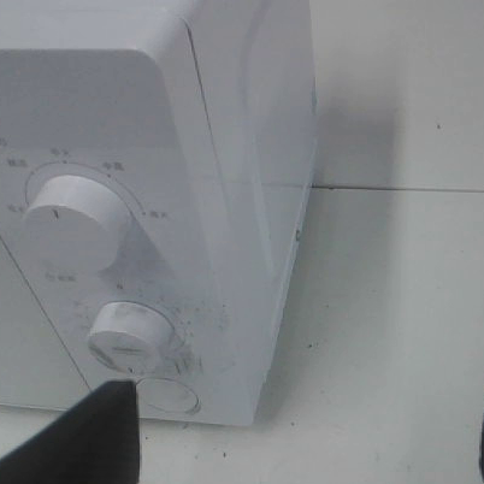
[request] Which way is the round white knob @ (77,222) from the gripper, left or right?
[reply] left
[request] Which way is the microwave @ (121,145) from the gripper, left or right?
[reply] left
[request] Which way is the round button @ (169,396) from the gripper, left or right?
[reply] left
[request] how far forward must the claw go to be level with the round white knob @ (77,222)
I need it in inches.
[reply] 4.6 in
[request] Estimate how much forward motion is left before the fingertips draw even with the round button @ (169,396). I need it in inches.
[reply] 7.5 in
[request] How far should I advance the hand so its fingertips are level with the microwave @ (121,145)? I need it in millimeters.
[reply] 119 mm
